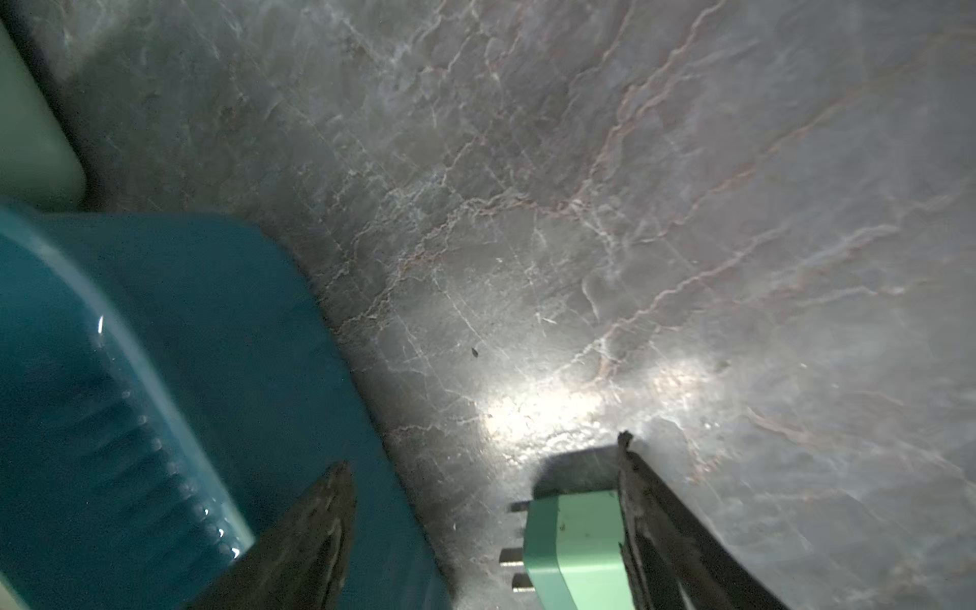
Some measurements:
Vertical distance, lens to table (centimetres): 11.2
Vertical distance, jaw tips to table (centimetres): 4.0
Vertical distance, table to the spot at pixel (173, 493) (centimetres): 1.6
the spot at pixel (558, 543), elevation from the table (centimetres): 1.7
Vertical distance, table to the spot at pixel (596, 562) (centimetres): 2.1
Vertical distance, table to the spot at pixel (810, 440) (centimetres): 0.0
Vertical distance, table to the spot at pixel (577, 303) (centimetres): 0.0
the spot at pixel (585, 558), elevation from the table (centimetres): 2.0
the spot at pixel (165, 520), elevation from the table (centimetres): 2.3
